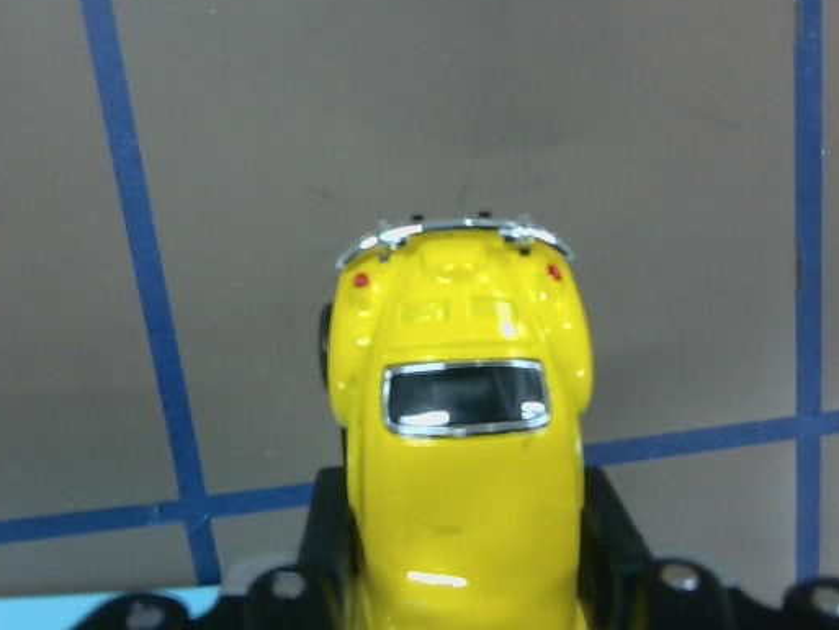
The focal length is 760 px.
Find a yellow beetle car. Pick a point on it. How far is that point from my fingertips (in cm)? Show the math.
Where the fingertips would meet: at (459, 511), depth ≈ 16.0 cm
Yellow beetle car: at (457, 336), depth ≈ 11.8 cm
Forward = object depth - fingertip depth = 11.8 - 16.0 = -4.2 cm
Right of the fingertips ≈ -0.4 cm
Down from the fingertips ≈ -4.2 cm
Distance = √(forward² + right² + down²) = √((-4.2)² + (-0.4)² + (-4.2)²) = 6.0 cm
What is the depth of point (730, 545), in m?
0.301
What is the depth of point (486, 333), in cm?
11.8
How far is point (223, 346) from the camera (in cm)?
27.6
